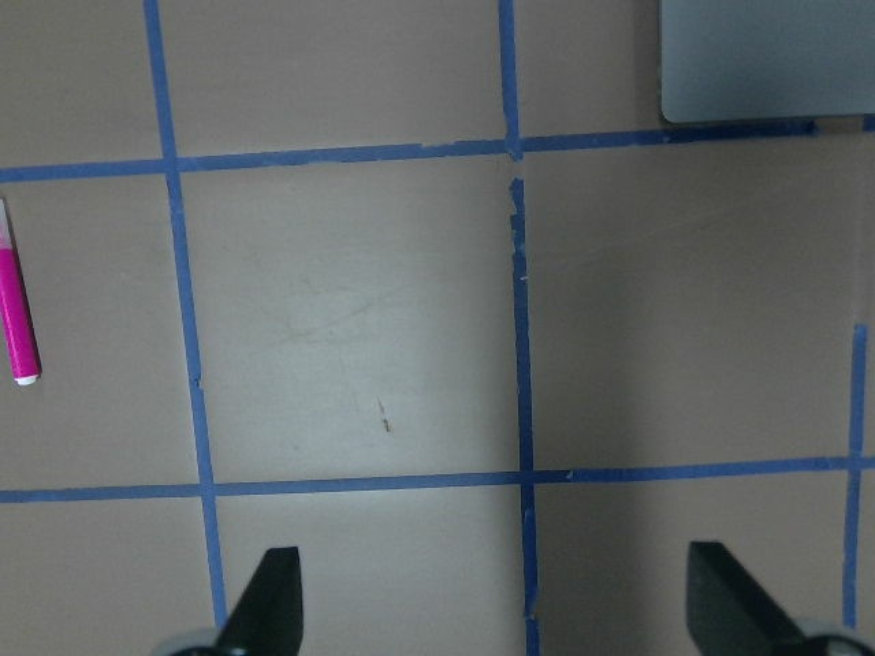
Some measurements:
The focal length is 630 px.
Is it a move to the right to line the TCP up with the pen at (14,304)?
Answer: No.
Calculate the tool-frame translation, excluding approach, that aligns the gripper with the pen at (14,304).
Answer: Left by 12.7 in; up by 1.7 in.
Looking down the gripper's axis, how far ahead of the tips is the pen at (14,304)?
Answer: About 11.7 in.
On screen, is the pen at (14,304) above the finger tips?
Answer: Yes.
